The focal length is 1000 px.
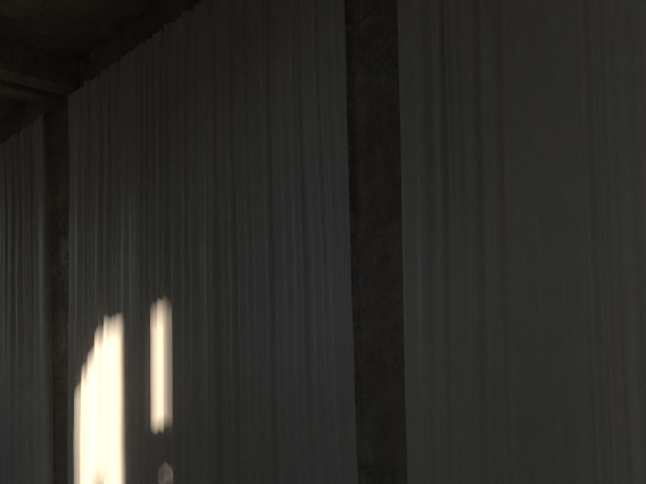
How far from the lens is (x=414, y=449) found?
35.4 feet

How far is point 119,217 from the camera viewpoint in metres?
17.0

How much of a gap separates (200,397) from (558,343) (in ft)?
21.3

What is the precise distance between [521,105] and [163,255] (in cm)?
708

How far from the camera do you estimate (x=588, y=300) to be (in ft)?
30.2

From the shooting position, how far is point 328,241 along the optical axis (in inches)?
497

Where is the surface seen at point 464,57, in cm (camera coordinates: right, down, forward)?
(154, -196, 1118)

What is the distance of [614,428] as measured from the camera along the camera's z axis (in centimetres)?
874

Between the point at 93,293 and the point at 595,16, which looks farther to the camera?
the point at 93,293

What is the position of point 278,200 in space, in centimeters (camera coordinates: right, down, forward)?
(-58, -52, 1355)

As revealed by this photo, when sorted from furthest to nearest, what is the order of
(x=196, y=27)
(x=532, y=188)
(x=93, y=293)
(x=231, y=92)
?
(x=93, y=293)
(x=196, y=27)
(x=231, y=92)
(x=532, y=188)

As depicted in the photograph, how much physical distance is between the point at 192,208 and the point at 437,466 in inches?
247

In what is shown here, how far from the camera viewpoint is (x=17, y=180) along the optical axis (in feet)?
67.5

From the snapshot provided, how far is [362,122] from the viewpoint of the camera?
12.6 m

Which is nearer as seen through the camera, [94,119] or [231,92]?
[231,92]

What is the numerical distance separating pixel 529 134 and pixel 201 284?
243 inches

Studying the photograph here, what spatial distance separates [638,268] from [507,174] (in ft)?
6.51

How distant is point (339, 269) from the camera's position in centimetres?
1233

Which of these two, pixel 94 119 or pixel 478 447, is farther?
pixel 94 119

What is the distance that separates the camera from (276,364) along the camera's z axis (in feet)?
42.9

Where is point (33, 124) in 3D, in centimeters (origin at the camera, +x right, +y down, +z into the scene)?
(-545, -214, 2028)

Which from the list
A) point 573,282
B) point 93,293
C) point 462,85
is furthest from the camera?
point 93,293

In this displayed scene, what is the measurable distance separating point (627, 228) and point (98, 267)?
34.6 feet
